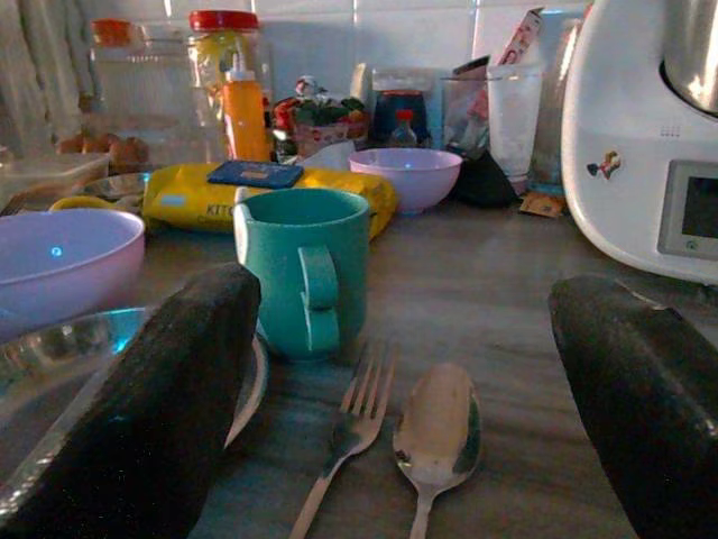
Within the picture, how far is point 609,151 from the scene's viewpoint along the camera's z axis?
388 mm

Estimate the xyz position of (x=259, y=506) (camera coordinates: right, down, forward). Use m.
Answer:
(-0.038, 0.095, 0.174)

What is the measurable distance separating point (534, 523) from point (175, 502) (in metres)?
0.147

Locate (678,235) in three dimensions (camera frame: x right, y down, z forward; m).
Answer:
(0.239, -0.019, 0.338)

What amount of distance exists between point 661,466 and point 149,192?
0.478m

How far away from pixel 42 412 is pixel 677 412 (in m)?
0.269

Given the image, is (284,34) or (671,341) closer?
(671,341)

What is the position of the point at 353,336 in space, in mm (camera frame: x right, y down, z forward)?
(-3, 46, 278)

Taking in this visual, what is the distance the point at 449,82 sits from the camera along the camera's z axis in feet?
2.029

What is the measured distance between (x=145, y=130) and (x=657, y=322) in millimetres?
852

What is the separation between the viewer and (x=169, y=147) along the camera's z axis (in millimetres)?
773

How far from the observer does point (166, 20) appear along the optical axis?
0.752m

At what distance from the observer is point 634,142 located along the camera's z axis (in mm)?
383

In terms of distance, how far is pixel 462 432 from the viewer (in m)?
0.203

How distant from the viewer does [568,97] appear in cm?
42.2

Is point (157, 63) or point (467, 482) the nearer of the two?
point (467, 482)

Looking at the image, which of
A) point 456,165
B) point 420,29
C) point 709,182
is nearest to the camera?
point 709,182

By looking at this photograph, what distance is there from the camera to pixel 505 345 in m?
0.273

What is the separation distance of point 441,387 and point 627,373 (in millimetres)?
168

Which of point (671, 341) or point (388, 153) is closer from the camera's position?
point (671, 341)

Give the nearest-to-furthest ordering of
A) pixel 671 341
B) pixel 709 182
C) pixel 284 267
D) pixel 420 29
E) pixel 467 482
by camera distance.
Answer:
pixel 671 341, pixel 467 482, pixel 284 267, pixel 709 182, pixel 420 29

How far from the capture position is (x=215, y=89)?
704mm

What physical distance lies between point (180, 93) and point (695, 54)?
0.690 metres
